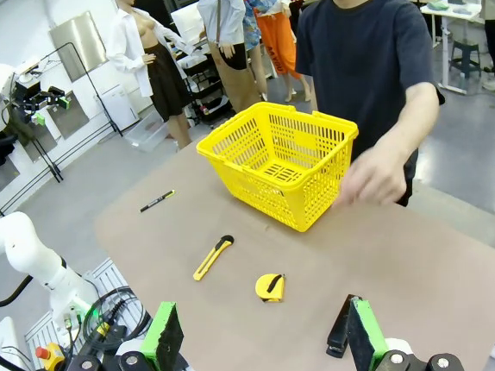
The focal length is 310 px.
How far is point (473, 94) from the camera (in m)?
2.563
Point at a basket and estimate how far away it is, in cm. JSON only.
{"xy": [281, 159], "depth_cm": 95.5}
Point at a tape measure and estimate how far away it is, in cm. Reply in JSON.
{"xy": [270, 286], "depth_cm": 64.2}
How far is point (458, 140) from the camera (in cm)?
215.3
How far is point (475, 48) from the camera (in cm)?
249.7
